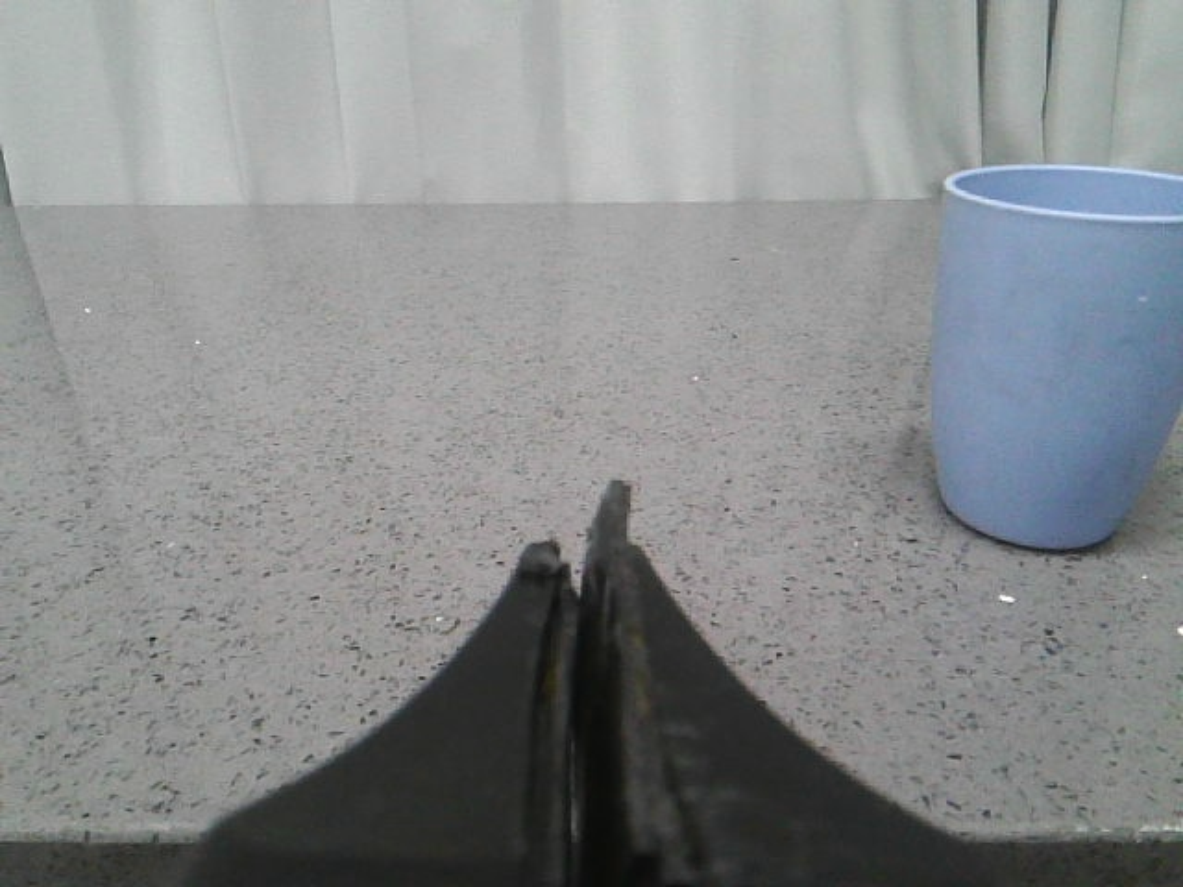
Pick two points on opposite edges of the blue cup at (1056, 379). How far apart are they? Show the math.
Actual span ≈ 12.1 cm
Edge pixels: (1056, 167), (1056, 549)
Span in the image = 549 - 167 = 382 px
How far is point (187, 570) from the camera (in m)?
0.278
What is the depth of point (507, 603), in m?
0.099
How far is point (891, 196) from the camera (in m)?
0.766
